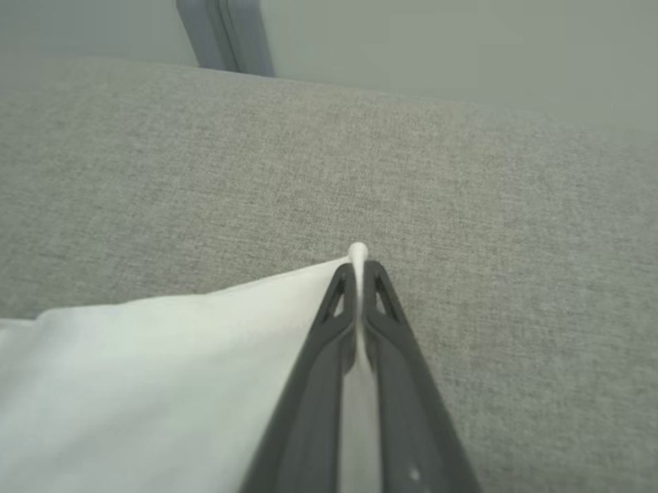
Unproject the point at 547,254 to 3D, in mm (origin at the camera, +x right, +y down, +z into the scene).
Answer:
(91, 3, 135)

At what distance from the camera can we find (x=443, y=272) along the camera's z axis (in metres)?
0.131

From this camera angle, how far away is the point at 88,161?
6.10 inches

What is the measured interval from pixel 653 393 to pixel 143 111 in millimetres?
249

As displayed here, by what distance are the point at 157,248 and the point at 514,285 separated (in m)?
0.139

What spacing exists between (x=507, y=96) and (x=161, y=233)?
1.274 feet

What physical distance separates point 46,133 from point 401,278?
0.591 feet

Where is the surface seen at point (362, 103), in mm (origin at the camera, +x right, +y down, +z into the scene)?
(18, -77, 180)

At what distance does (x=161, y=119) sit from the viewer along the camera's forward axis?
17.1 cm

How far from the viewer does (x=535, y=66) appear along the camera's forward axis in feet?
1.109

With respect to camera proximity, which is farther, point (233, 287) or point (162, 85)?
point (162, 85)

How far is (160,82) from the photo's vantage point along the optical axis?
7.33 inches

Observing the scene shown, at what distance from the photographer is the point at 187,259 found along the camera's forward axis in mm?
131

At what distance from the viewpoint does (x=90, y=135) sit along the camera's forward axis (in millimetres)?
164

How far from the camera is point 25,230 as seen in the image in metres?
0.136

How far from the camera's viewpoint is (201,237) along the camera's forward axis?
5.35 inches

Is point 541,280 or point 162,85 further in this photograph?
point 162,85

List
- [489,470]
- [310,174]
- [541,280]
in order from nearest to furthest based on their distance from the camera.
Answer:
[489,470]
[541,280]
[310,174]

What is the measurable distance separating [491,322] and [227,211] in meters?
0.112

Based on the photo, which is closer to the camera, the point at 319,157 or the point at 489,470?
the point at 489,470

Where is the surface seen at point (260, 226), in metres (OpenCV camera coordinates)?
(-0.027, -0.008, 0.139)

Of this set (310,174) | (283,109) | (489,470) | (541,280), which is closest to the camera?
(489,470)

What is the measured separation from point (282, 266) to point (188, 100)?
0.111m
